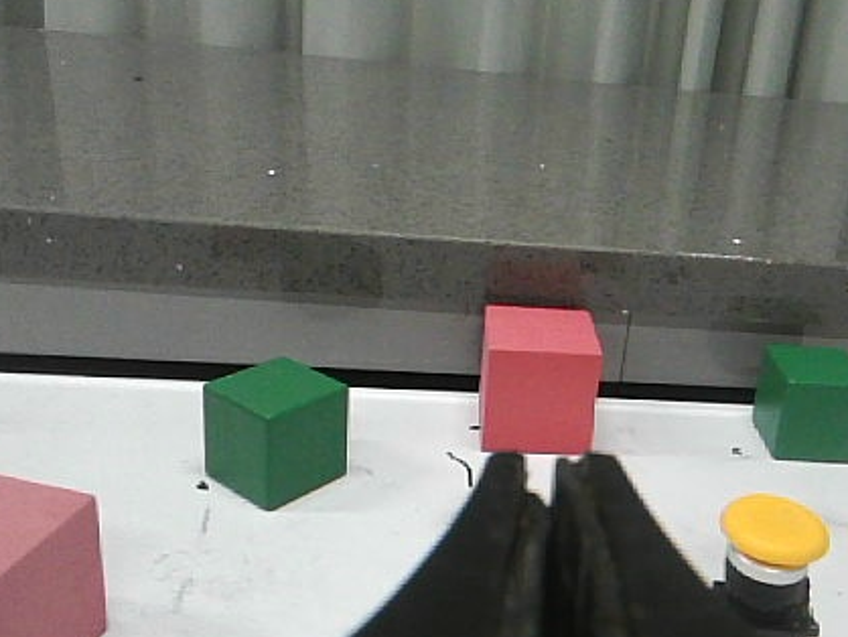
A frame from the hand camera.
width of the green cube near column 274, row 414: 64 mm
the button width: 37 mm
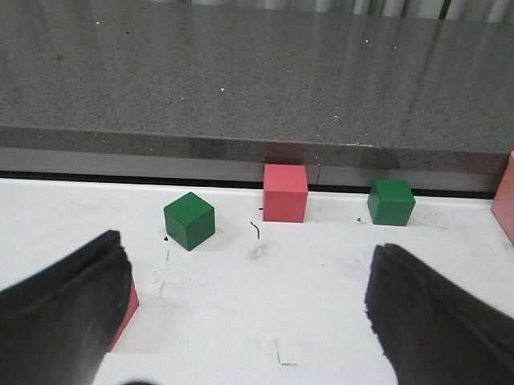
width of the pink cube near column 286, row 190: 60 mm
